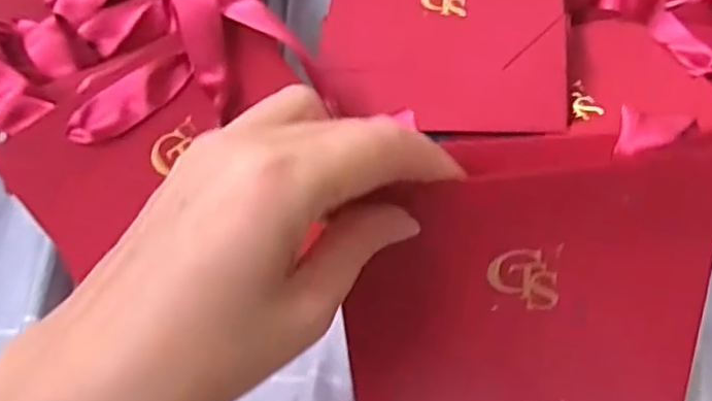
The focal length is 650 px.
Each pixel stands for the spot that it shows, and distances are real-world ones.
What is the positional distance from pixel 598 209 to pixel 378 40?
0.640 feet

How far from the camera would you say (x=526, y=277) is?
242 millimetres

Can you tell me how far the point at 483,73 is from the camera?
360 mm

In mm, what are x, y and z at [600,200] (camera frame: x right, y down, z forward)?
(85, 0, 220)

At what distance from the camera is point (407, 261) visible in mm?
241

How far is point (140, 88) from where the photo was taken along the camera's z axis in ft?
1.05

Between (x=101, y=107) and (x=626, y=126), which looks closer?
(x=626, y=126)

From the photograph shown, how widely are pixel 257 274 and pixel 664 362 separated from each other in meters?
0.18

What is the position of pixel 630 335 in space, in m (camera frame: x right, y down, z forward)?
(0.111, 0.054, 0.254)

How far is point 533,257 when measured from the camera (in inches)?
9.34

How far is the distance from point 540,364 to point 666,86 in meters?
0.19

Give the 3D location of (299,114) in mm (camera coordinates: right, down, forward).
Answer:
(-17, -27, 211)

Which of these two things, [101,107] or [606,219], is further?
[101,107]

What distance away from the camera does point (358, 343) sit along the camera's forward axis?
0.26m

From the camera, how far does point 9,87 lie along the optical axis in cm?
31.8

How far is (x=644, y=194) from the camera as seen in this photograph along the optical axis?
0.708 feet

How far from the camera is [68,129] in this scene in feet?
1.02

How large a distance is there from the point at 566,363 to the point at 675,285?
55 mm

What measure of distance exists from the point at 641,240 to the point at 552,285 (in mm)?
36

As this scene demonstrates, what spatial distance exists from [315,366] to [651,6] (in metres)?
0.30
